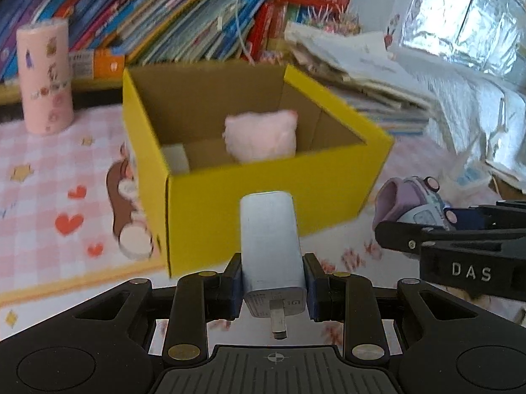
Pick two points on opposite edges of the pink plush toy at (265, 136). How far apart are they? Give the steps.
Real size: about 9.4 cm
Endpoints: (224, 139), (295, 134)
Size in the image = sqrt((295 - 224)^2 + (139 - 134)^2) = 71 px
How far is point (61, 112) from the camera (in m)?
0.377
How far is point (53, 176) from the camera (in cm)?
32.0
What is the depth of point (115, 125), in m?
0.433
